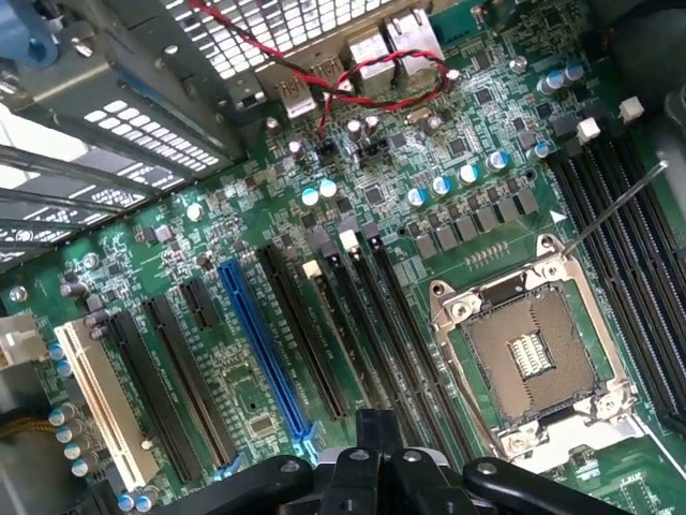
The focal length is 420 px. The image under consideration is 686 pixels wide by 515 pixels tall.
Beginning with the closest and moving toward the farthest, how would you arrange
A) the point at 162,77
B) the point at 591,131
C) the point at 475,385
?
the point at 162,77 → the point at 591,131 → the point at 475,385

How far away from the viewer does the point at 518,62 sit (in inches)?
7.80

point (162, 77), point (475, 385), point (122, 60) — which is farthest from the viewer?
point (475, 385)

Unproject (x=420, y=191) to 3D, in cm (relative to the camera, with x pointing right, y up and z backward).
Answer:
(3.6, 3.3, -19.5)

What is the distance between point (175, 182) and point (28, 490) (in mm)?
158

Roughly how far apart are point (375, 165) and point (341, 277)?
0.185ft

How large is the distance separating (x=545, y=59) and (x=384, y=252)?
12.0 centimetres

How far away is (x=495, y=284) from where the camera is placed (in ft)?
0.65

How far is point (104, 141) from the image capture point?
12.9 cm

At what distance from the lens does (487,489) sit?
0.09m

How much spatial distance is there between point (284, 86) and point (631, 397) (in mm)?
220

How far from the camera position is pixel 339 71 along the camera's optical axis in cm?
18.7

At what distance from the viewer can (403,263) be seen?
20.6 centimetres

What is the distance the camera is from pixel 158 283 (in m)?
0.21

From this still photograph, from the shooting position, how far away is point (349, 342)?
8.14 inches

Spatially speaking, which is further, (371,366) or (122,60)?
(371,366)

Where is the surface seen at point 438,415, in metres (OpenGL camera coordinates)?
(0.048, -0.076, -0.207)

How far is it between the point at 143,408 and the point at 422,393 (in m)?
0.14

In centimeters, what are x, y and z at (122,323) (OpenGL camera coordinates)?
(-10.6, -2.9, -20.2)

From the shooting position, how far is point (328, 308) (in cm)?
20.5

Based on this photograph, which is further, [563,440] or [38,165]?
[563,440]

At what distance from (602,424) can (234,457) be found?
178 millimetres

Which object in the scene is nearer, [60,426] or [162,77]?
[162,77]
